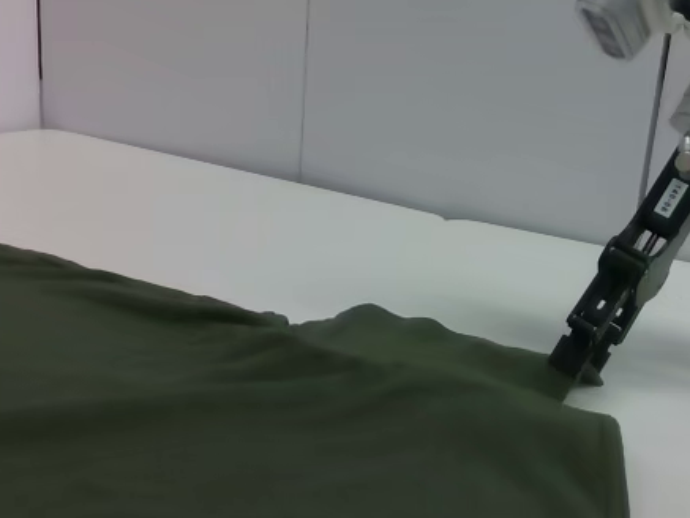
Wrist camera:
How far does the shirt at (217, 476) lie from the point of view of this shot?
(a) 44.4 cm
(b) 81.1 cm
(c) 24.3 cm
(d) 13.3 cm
a
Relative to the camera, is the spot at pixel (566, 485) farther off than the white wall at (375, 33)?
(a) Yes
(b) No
b
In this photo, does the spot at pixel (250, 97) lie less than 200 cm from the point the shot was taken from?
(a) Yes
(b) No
a
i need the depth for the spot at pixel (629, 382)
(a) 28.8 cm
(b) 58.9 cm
b
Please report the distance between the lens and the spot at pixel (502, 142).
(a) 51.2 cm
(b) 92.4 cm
b
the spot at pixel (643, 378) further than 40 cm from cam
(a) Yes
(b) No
a
